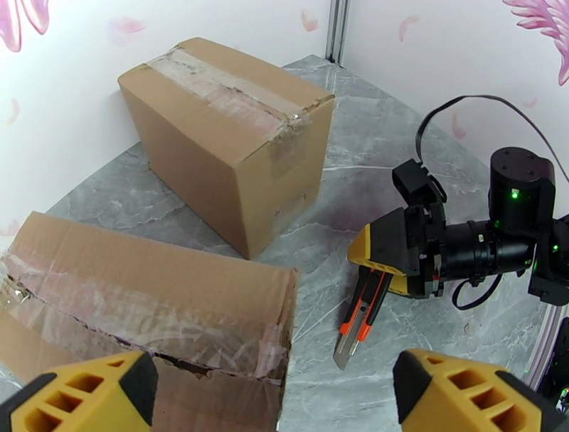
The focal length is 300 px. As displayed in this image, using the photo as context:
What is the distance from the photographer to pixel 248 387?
134 millimetres

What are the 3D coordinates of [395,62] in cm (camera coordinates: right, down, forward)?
(26.2, -35.3, 55.1)

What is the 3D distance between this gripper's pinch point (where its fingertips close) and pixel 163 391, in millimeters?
85

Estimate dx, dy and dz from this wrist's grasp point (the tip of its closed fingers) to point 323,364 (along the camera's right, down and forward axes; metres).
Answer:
(0.046, 0.102, 0.199)

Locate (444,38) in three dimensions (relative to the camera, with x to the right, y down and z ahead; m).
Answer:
(0.329, -0.363, 0.424)

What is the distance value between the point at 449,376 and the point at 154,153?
378 mm

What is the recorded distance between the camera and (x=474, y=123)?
1.616 ft

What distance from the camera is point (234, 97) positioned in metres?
0.257

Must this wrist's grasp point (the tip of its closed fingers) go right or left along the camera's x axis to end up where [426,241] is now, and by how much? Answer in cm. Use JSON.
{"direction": "right", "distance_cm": 12.7}

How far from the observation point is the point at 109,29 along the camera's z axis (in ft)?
0.949

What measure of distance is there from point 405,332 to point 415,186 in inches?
6.51

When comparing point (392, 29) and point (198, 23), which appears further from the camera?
point (392, 29)

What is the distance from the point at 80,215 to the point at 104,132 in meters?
0.136

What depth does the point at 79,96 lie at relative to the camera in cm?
32.5

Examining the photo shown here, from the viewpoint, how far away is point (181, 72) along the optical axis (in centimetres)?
29.1

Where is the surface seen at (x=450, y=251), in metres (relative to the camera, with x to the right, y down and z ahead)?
(0.152, 0.026, 0.230)

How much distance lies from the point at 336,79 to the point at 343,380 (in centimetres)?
54.9

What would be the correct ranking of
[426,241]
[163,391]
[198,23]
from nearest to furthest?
[163,391], [426,241], [198,23]

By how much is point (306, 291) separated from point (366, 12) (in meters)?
0.594

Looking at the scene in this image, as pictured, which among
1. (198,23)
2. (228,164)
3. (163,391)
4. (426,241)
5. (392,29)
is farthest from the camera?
(392,29)

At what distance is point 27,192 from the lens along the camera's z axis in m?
0.340

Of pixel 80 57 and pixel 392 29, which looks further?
pixel 392 29

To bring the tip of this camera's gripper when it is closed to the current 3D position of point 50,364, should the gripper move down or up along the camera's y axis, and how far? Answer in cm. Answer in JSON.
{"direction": "down", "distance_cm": 4.4}

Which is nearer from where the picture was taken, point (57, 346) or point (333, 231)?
point (57, 346)

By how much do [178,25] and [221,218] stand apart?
1.039ft

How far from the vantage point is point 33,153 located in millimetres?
314

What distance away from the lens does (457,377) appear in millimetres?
70
